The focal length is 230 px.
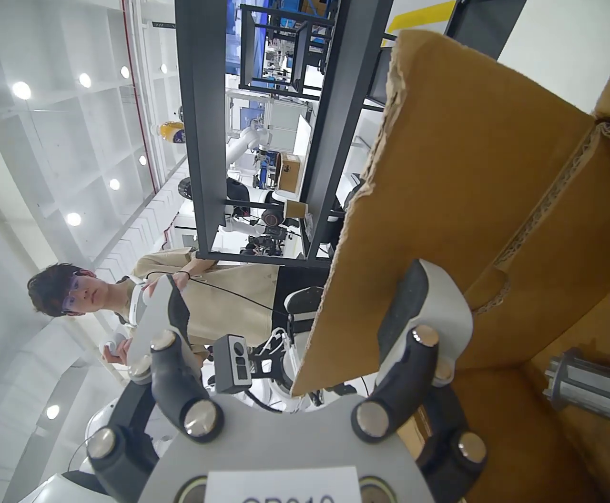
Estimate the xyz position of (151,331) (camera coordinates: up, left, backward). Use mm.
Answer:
(-30, 56, -91)

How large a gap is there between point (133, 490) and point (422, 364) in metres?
0.088

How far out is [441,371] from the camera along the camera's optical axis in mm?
75

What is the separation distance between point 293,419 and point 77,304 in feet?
3.479

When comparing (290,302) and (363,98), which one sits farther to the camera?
(363,98)

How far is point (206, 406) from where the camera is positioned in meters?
0.063

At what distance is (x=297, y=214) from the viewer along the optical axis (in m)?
0.840

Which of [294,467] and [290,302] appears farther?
[290,302]

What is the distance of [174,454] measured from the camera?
0.060 meters

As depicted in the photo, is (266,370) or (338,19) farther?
(338,19)

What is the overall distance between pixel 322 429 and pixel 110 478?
6.1 centimetres

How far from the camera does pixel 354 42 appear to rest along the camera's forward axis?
491mm

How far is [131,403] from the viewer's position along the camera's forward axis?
2.98 inches

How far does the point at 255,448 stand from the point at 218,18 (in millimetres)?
832

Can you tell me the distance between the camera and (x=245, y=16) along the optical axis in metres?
1.035

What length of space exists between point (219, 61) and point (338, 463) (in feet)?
2.674

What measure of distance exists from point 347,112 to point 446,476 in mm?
566

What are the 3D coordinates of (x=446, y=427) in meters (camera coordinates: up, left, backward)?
(-0.057, -0.050, -0.073)

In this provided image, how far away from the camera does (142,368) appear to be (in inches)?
3.09

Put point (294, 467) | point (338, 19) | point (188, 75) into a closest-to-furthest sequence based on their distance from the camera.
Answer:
point (294, 467) < point (188, 75) < point (338, 19)

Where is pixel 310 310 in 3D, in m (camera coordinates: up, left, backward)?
(-0.073, -0.020, -0.296)

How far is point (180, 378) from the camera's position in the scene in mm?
71

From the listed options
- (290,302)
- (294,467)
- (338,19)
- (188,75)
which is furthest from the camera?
(338,19)
